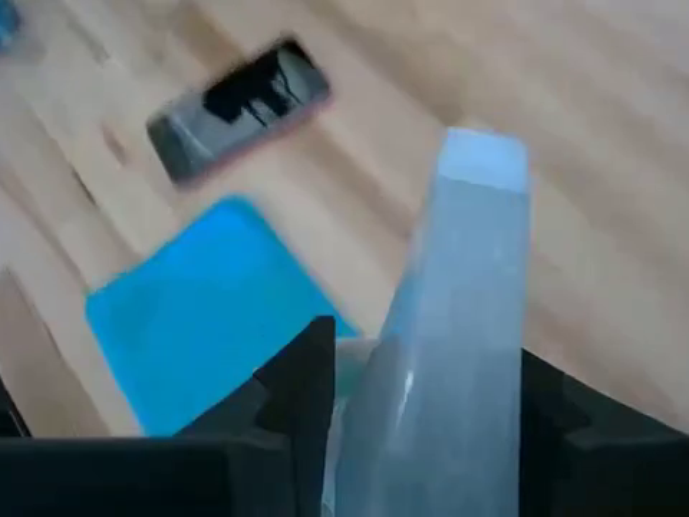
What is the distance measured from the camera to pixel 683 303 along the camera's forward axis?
0.274m

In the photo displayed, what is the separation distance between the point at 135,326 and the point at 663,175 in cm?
38.6

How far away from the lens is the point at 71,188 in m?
0.406

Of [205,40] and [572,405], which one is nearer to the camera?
[572,405]

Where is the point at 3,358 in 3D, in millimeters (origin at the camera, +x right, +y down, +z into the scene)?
(-266, 78, 366)

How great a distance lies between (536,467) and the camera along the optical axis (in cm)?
6.7

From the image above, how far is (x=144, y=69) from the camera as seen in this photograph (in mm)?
434

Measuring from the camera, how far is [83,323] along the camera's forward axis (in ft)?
1.189

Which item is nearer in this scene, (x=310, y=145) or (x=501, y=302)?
(x=501, y=302)

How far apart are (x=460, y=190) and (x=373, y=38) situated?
351 millimetres

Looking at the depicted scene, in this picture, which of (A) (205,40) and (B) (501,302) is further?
(A) (205,40)

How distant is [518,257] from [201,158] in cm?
34.9

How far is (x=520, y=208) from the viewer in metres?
0.088

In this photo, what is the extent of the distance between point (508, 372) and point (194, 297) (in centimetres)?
30.5

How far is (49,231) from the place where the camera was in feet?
1.297

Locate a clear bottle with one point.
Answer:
[450,331]

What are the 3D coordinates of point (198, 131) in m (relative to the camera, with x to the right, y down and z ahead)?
(-0.123, -0.108, 0.397)

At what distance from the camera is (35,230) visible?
0.399 meters
